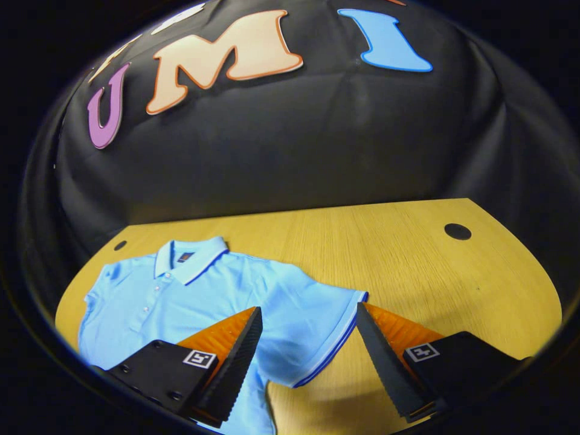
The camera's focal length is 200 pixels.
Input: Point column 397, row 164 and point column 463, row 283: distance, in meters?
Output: roughly 0.305 m
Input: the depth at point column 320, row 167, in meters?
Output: roughly 0.384 m
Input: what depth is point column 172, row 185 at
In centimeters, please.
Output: roughly 42.3 cm
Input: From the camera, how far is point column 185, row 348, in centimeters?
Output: roughly 6.4 cm
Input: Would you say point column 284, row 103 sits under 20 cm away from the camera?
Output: no
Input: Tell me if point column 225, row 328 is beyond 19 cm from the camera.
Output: no
